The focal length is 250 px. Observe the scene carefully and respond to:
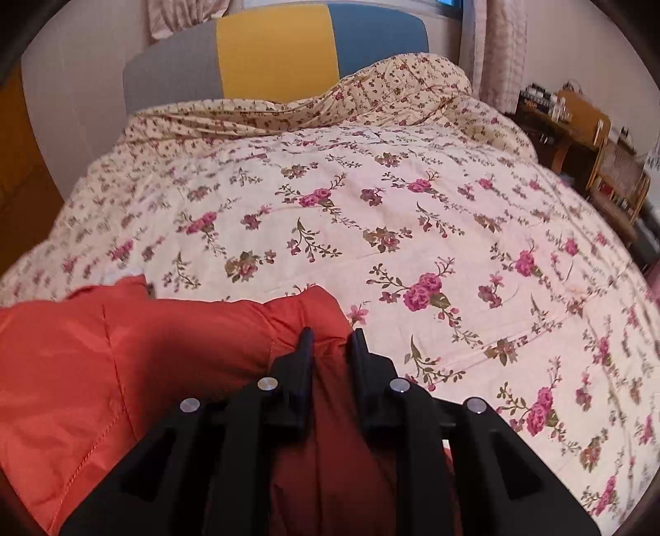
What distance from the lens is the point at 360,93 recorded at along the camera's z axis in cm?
67.0

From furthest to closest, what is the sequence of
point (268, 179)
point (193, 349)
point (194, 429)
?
point (268, 179), point (193, 349), point (194, 429)

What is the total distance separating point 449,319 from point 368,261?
0.213ft

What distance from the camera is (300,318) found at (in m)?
0.13

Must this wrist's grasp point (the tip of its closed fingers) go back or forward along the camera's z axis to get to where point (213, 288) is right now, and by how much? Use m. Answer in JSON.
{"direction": "forward", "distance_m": 0.030}

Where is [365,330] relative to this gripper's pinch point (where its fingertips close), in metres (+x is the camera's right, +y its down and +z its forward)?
(0.018, -0.007, 0.006)

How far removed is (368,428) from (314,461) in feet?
0.09

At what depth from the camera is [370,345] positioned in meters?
0.13

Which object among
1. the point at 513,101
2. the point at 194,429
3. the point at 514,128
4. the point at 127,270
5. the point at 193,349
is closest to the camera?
the point at 194,429

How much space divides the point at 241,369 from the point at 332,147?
26.7cm

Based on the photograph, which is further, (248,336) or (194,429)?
(248,336)

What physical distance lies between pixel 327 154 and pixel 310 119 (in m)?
0.52

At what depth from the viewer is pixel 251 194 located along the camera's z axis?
219 millimetres

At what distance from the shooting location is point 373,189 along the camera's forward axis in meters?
0.22

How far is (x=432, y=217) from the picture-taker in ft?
0.63

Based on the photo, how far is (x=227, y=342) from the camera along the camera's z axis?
0.362 ft

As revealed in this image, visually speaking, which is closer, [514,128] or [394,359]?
[394,359]

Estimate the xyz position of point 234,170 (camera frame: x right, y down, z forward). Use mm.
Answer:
(-105, -116, 249)

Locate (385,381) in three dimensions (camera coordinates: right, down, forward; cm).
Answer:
(1.9, 3.6, 8.1)

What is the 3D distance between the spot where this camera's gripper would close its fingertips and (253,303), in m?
0.05

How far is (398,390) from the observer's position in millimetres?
72

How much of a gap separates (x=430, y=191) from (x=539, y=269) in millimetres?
123

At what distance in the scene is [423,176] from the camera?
0.23 m

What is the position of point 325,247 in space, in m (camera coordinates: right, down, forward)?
(-0.003, -0.020, 0.176)

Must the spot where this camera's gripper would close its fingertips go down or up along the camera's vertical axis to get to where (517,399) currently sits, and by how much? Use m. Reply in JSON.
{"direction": "down", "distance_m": 0.031}

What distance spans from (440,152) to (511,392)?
0.919ft

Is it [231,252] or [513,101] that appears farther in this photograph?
[513,101]
